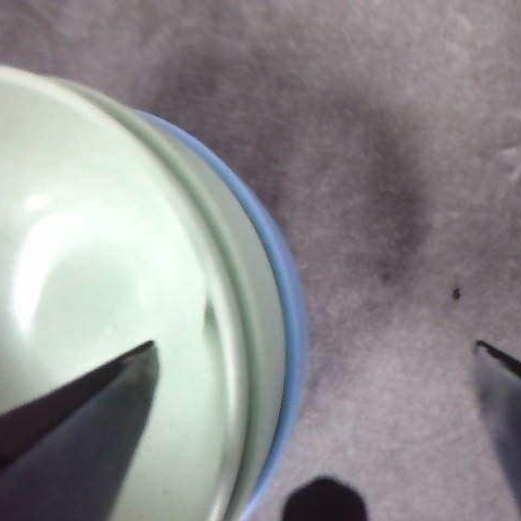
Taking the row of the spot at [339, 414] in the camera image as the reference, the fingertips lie above it.
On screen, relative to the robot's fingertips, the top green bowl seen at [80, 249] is higher.
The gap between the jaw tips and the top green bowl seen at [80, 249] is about 94 millimeters.
